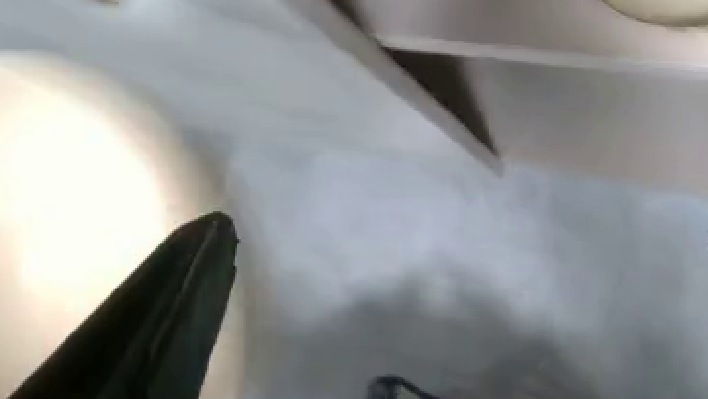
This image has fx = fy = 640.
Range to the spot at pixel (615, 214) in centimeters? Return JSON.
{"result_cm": 72.1}

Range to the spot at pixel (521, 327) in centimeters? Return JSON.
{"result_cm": 77.3}

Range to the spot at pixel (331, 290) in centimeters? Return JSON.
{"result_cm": 91.1}

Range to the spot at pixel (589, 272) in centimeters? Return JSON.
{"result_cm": 73.4}

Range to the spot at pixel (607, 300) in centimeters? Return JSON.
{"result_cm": 72.3}

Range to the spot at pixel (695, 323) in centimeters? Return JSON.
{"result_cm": 67.5}

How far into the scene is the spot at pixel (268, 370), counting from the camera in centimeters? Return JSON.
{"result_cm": 96.4}

